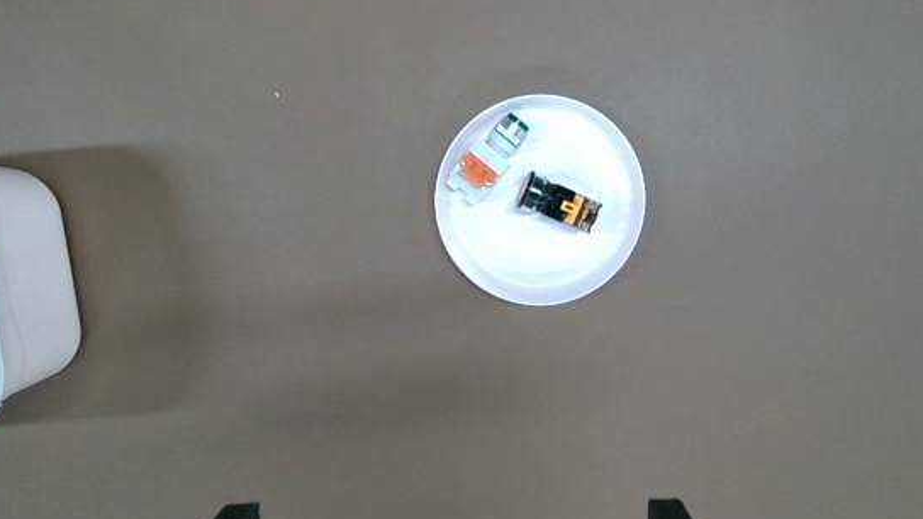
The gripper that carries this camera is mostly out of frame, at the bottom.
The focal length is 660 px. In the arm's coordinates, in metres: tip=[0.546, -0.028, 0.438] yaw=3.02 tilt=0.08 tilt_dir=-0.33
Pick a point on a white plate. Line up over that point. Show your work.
White plate: pixel (528, 262)
Spot straight below the gripper: (516, 292)
Error right in the picture ~ 0.011 m
Error up in the picture ~ 0.026 m
Picture right, in the arm's axes = (cos(yaw), sin(yaw)) = (cos(3.02), sin(3.02)) = (-0.993, 0.121)
Picture up, in the arm's axes = (-sin(yaw), cos(yaw)) = (-0.121, -0.993)
Move = error right * picture right + error up * picture up = 0.011 * (-0.993, 0.121) + 0.026 * (-0.121, -0.993) = (-0.014, -0.024) m
Goal = tip + move = (0.546, -0.028) + (-0.014, -0.024) = (0.532, -0.052) m
Length of the move = sqrt((-0.014)**2 + (-0.024)**2) = 0.028 m
Lined up before the move (within 0.02 m)? 0.028 >= 0.02, so no
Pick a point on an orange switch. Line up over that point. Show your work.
Orange switch: pixel (481, 170)
Spot straight below the gripper: (516, 292)
Error right in the picture ~ -0.029 m
Error up in the picture ~ 0.107 m
Picture right, in the arm's axes = (cos(yaw), sin(yaw)) = (cos(3.02), sin(3.02)) = (-0.993, 0.121)
Picture up, in the arm's axes = (-sin(yaw), cos(yaw)) = (-0.121, -0.993)
Move = error right * picture right + error up * picture up = -0.029 * (-0.993, 0.121) + 0.107 * (-0.121, -0.993) = (0.016, -0.110) m
Goal = tip + move = (0.546, -0.028) + (0.016, -0.110) = (0.562, -0.138) m
Length of the move = sqrt(0.016**2 + (-0.110)**2) = 0.111 m
Lined up before the move (within 0.02 m)? 0.111 >= 0.02, so no
